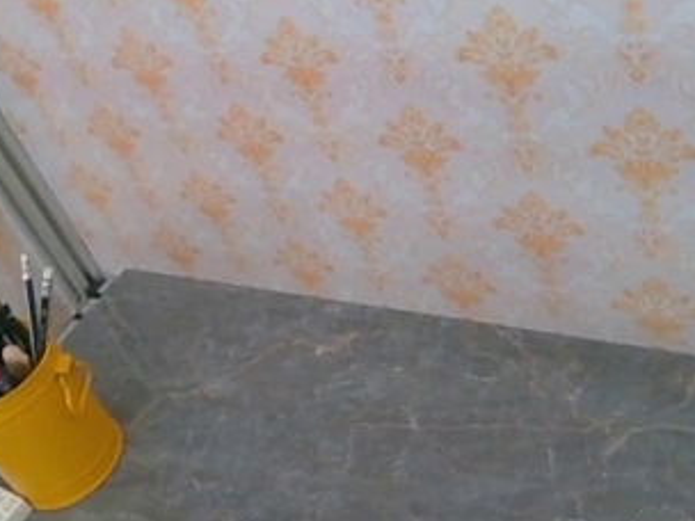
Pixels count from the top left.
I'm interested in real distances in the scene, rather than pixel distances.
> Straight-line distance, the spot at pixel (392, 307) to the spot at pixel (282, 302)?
It comes to 10.3 cm.
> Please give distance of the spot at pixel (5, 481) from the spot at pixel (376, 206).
About 34.2 cm.
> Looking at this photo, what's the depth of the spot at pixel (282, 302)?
About 76.5 cm.
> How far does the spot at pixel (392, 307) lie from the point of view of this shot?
The depth is 71.8 cm.
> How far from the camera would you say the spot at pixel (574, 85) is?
The depth is 50.3 cm.
